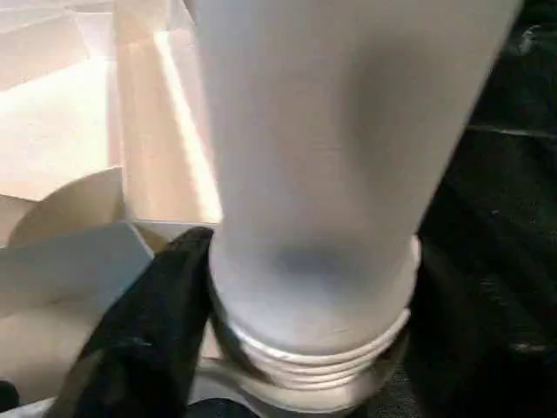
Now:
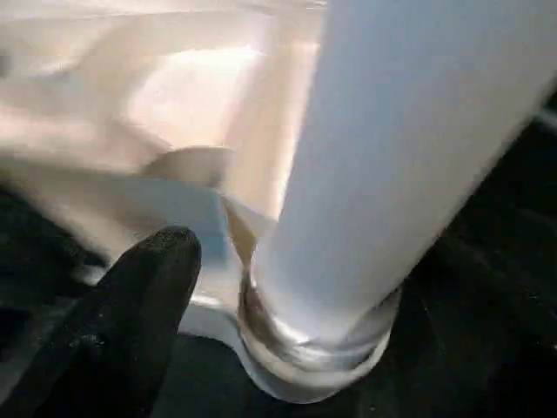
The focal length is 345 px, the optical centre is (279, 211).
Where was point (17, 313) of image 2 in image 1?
out of view
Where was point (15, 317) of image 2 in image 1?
out of view
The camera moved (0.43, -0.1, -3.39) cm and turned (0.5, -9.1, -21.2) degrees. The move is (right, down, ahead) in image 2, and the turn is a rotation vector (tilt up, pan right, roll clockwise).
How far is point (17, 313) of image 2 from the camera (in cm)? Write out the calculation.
Same point in image 1: out of view, so can't triangulate
Depth by eye: about 13.5 cm
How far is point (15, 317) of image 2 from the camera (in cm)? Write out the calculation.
Same point in image 1: out of view, so can't triangulate
Depth by eye: about 13.5 cm
